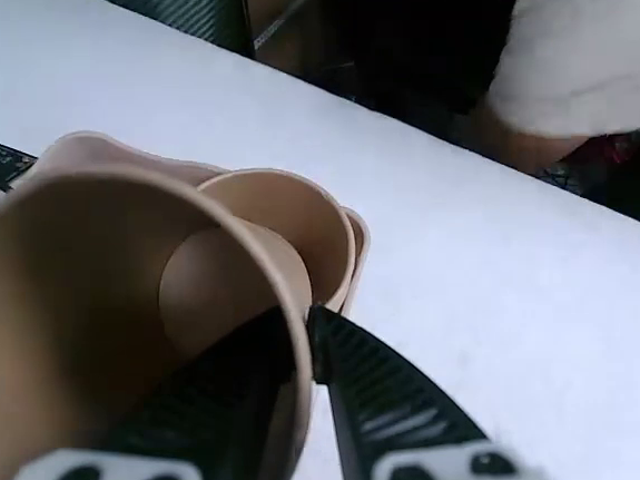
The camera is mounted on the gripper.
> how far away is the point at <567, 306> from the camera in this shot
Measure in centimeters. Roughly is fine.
37 centimeters.
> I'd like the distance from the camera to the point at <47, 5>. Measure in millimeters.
527 millimeters.
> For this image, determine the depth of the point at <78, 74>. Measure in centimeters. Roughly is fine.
47 centimeters.
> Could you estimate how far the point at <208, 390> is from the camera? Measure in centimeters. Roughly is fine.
10 centimeters.
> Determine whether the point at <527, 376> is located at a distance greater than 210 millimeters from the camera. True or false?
True.
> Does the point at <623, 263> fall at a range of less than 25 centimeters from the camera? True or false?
False.
